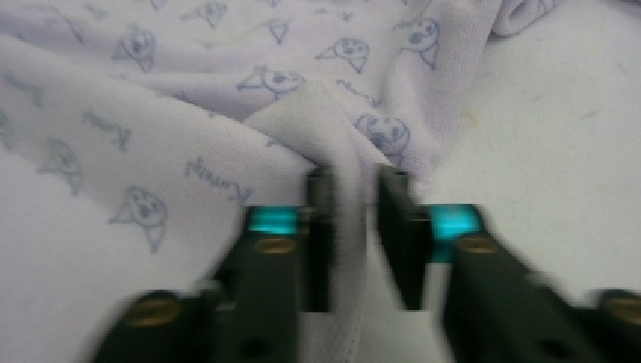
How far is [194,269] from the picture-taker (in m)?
0.104

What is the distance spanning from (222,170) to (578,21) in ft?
0.713

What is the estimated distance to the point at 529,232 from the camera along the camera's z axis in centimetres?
12.6

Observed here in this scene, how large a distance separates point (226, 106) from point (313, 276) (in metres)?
0.108

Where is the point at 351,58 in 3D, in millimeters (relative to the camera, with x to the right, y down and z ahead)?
(17, -65, 174)

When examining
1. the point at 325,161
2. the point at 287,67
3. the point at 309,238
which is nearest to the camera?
the point at 309,238

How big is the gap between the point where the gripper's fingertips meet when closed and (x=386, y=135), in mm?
31

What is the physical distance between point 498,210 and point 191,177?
119 mm

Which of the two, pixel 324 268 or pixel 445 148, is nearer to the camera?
pixel 324 268

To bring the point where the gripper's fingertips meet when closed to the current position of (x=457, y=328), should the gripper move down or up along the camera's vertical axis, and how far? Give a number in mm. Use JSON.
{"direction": "down", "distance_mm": 23}

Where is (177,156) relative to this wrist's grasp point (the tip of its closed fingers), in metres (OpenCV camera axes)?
(-0.061, -0.015, 0.007)

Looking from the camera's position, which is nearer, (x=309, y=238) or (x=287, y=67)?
(x=309, y=238)

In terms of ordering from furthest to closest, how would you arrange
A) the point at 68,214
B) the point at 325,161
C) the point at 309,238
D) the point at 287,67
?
the point at 287,67, the point at 68,214, the point at 325,161, the point at 309,238

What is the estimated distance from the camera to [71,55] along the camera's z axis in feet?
0.631

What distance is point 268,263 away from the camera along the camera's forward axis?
0.062 metres

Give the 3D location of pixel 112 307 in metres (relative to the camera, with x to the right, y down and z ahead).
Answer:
(-0.070, 0.043, 0.110)

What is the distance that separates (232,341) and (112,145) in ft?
0.379

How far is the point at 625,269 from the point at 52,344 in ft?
0.674

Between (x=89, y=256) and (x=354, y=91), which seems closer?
(x=89, y=256)

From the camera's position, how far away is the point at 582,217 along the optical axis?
0.419ft

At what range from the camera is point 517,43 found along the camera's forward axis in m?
0.183

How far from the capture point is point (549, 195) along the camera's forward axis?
13.3cm

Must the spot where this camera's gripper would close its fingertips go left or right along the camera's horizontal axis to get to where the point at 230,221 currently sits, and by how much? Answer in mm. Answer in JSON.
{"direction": "left", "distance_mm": 39}

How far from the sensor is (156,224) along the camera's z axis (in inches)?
4.63

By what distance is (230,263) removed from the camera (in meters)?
0.064

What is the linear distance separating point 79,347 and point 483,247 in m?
0.135

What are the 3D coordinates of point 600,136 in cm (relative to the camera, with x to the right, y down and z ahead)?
(12.6, -2.0, 14.7)
